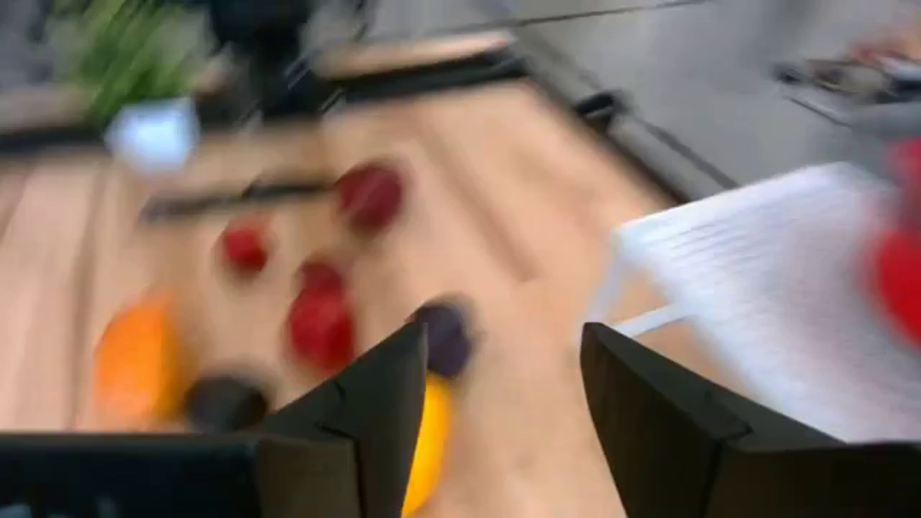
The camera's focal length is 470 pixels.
Q1. Along the gripper's axis, how far is the yellow fruit at (436, 407) ahead of the jaws? Answer in centimetres. Tell me briefly.
A1. 14.0 centimeters.

Q2. Give the lateral move that would center the gripper on the yellow fruit at (436, 407). Answer in centimetres. Answer in a sentence.
A2. It comes to 2.6 centimeters to the left.

Q3. how about the yellow fruit at (436, 407), up or down from the tool axis in the gripper cam? Answer in a sentence.
A3. It's down.

